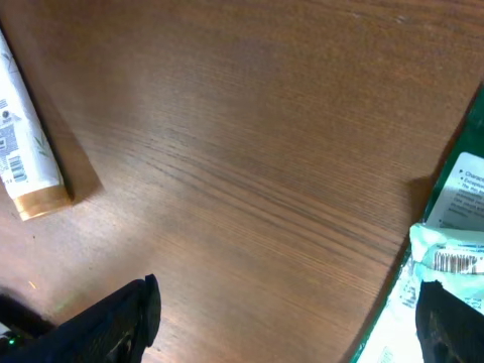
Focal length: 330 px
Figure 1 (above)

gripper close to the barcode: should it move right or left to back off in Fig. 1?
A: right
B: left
B

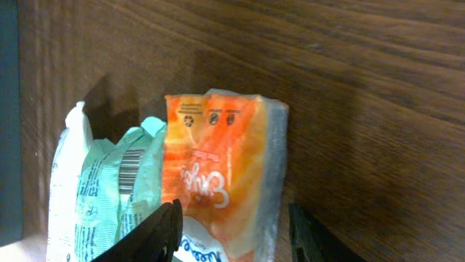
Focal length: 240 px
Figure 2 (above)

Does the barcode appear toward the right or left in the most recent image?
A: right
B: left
B

